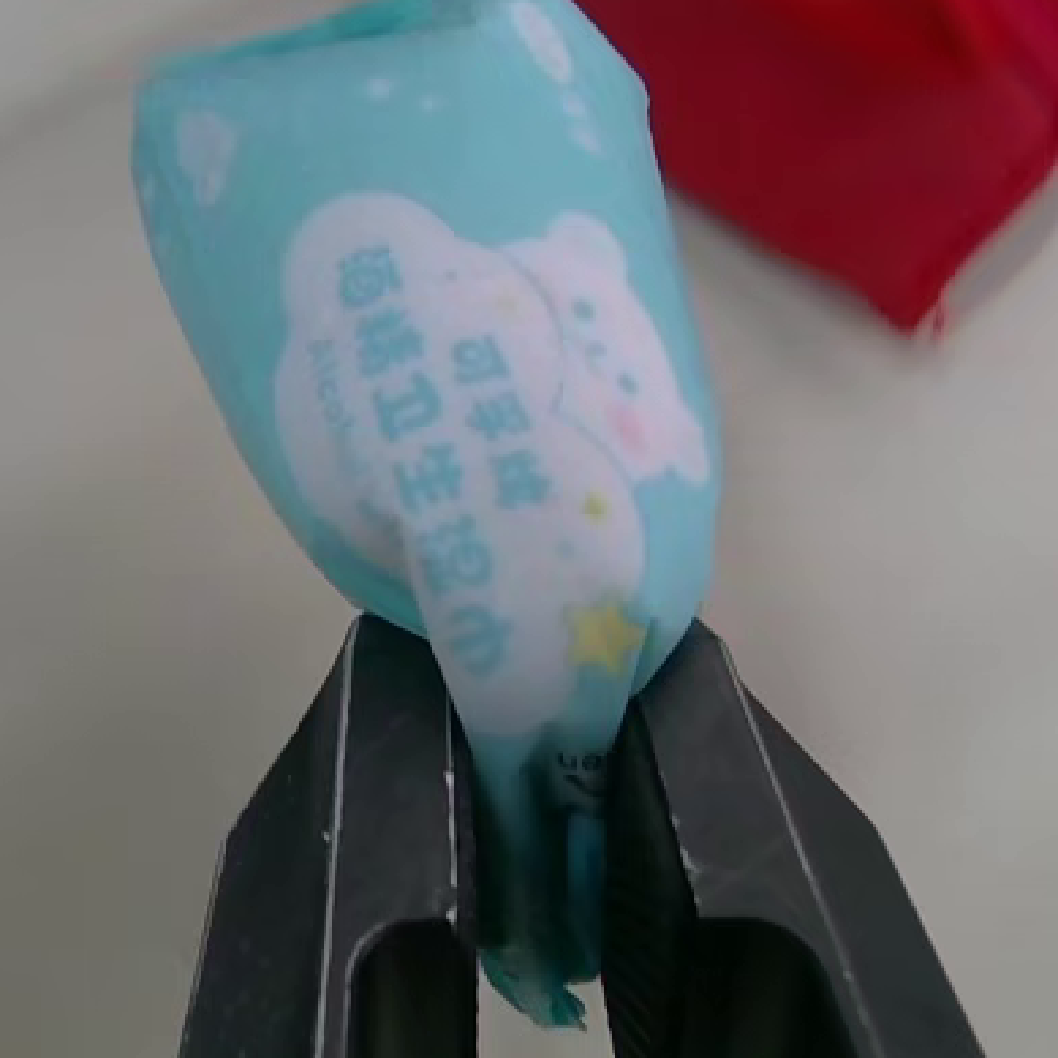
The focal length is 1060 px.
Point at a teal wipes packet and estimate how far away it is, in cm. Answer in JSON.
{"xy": [458, 425], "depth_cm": 6.5}
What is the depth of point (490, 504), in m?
0.064
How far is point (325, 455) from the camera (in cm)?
6.7
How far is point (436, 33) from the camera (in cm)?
7.4
